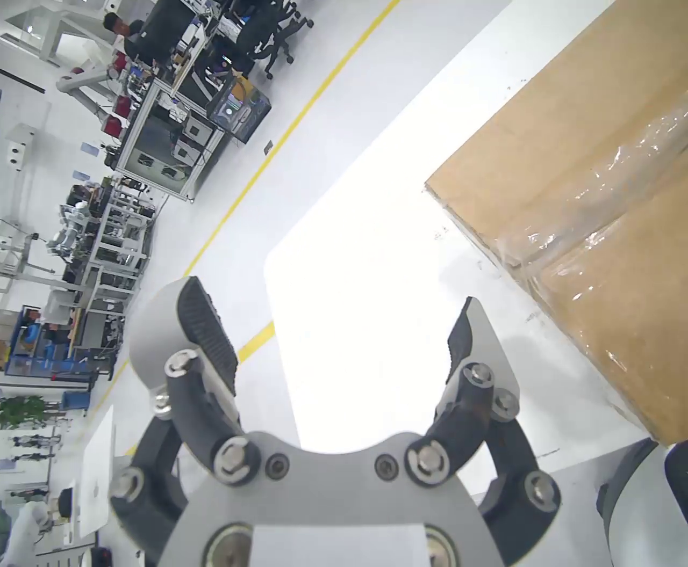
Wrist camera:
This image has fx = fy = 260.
Query: From this vantage point, how far off is the box at <592, 176>?
Result: 0.5 feet
Query: Between the box at <592, 176> and the counter at <365, 257>, how far is it?
Result: 1.1 feet
Query: Is it more than 2 feet from the camera to the counter at <365, 257>? True or false?
Result: False
Query: Give me the range from the camera to the spot at pixel <238, 328>.
Result: 6.1 feet
Query: Estimate how far the spot at pixel <101, 111> lies from the spot at pixel <191, 134> in the physical scene.
Result: 3.5 feet
Query: Would you say the spot at pixel <191, 134> or the spot at pixel <340, 313> is farther from the camera?
Result: The spot at pixel <191, 134>
